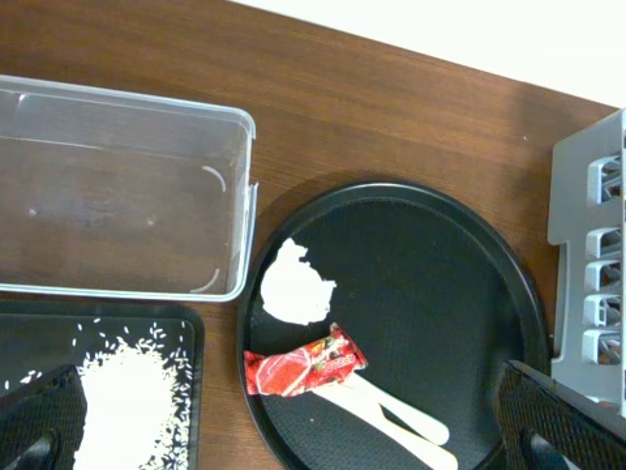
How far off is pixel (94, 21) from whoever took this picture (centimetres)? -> about 50.8 cm
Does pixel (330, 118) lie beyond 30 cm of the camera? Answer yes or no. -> yes
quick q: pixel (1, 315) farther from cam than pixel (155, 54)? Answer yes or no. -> no
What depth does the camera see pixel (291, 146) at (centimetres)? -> about 52.6 cm
